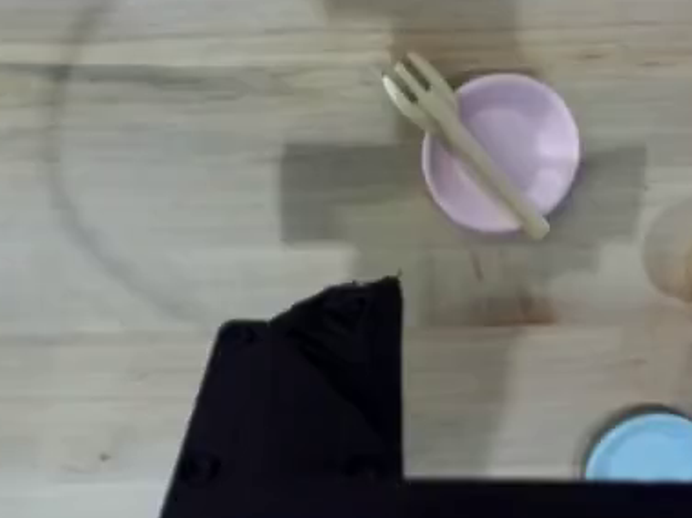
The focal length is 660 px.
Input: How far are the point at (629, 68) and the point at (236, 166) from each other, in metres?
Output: Straight line: 0.203 m.
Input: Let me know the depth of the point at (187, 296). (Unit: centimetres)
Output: I'd say 35.7 cm.
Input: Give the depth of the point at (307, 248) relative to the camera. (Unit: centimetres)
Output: Estimated at 35.0 cm.
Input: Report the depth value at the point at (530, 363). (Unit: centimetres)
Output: Around 37.0 cm.
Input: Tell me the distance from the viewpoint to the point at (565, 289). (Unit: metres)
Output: Roughly 0.357 m from the viewpoint.
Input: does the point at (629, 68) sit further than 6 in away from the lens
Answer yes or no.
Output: yes
